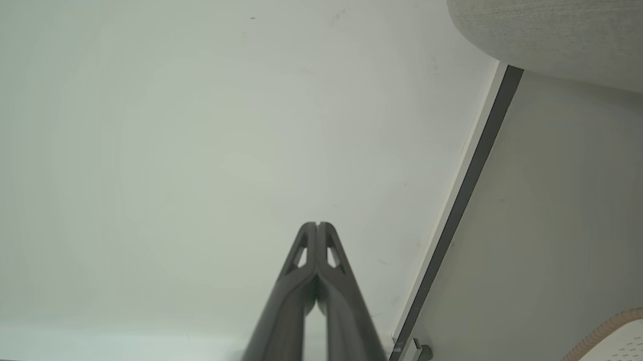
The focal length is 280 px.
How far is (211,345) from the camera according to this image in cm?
101.8

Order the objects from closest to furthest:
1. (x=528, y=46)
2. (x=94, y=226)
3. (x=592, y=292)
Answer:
(x=528, y=46), (x=592, y=292), (x=94, y=226)

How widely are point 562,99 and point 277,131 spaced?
0.586 meters

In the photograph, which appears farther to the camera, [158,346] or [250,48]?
[158,346]

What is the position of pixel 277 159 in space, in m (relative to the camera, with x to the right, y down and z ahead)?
(-0.109, -0.052, 0.709)

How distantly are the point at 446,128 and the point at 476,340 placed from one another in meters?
0.556

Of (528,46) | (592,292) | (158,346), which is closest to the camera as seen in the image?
(528,46)

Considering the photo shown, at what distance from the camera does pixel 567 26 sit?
21.5 cm

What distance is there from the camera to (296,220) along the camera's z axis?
2.601 feet

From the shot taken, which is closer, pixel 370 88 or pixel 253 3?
pixel 253 3

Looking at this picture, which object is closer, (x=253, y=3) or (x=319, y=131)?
(x=253, y=3)

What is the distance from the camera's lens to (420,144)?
720 mm

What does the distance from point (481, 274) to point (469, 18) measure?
62.5 cm

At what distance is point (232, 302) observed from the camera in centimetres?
92.1

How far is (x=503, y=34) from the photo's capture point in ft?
0.971

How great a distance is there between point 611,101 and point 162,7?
2.647 feet

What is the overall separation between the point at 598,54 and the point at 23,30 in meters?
0.891

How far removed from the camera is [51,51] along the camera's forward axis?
0.573 meters

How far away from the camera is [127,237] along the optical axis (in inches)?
30.65

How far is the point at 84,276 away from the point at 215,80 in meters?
0.752

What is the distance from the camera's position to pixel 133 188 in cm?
71.7

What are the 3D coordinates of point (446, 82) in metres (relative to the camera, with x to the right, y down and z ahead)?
(0.280, -0.221, 0.659)

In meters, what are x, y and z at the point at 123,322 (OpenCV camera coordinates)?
(-0.701, 0.498, 0.926)
